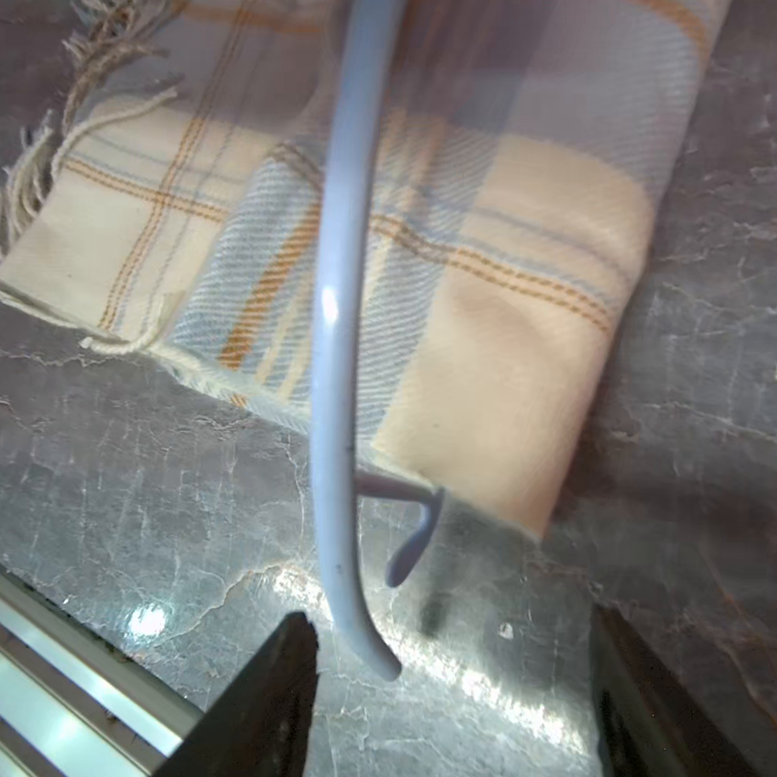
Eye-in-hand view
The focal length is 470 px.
Q: What is the cloth at pixel (548, 62)'s position relative to the fingertips, in the tool frame, in centimetres? Return JSON. Positive means right and down and forward.
A: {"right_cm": 3.5, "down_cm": -10.4, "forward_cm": 13.1}
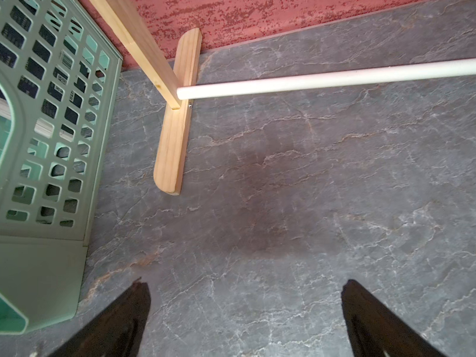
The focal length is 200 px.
Q: What is the organizer at pixel (31, 156)'s position relative to the fingertips, in the tool frame, in centimetres? Return JSON. Positive means right and down and forward.
A: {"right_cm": -19.1, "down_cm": -2.2, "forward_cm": 10.5}
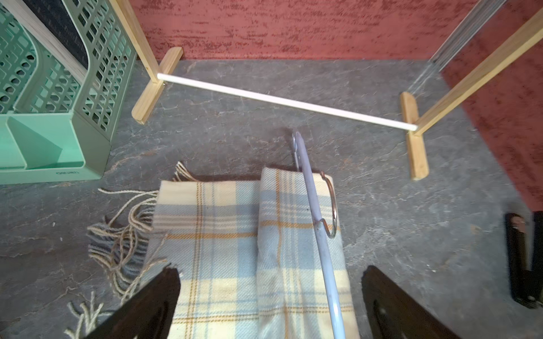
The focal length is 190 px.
Q: What is the organizer at pixel (59, 115)'s position relative to the fingertips, in the tool frame, in centimetres? Return JSON. Use signs: + is right and down and forward.
A: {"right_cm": -31.6, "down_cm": -2.5, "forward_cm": 22.5}
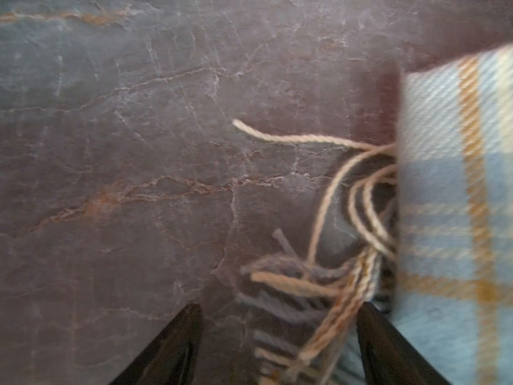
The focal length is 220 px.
Q: What is the cloth at pixel (467, 309)'s position relative to the fingertips, in the tool frame, in centimetres? Return JSON. Count right and down and forward as positive.
A: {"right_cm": 7.2, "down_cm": -1.3, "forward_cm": -0.8}
